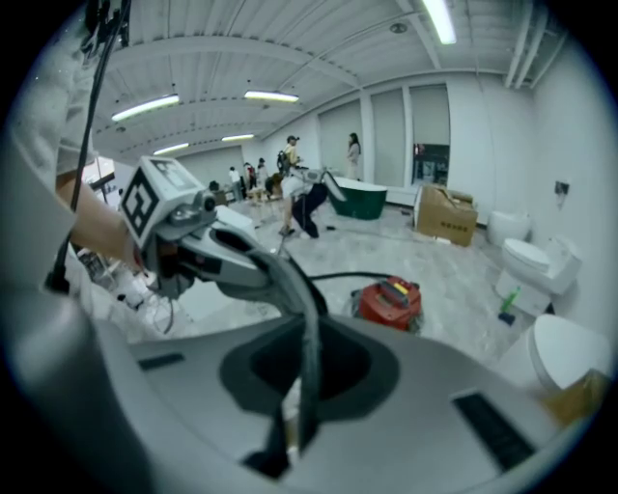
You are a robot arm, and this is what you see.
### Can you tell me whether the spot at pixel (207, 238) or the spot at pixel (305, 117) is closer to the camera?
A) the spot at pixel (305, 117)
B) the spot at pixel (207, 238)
B) the spot at pixel (207, 238)

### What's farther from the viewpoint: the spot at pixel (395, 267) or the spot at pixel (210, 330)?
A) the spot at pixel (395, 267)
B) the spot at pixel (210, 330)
A) the spot at pixel (395, 267)

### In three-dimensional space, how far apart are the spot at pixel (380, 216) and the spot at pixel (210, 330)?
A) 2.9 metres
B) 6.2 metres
A) 2.9 metres

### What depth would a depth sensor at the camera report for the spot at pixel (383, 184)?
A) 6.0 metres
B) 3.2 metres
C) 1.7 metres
B) 3.2 metres

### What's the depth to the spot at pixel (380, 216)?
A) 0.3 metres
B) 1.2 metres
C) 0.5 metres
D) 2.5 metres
D) 2.5 metres

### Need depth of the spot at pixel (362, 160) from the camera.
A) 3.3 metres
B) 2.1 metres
A) 3.3 metres

